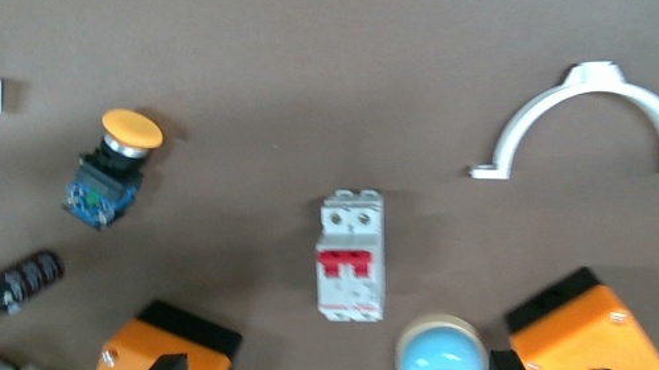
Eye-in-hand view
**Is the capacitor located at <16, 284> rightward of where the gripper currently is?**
Nope

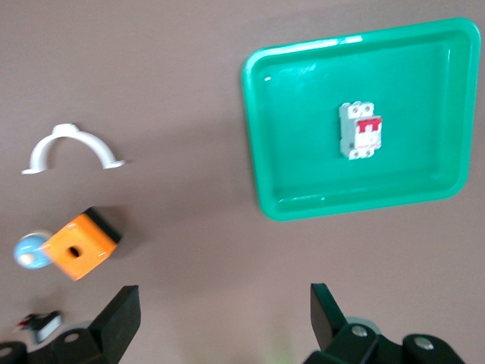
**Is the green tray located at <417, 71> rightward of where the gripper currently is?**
Yep

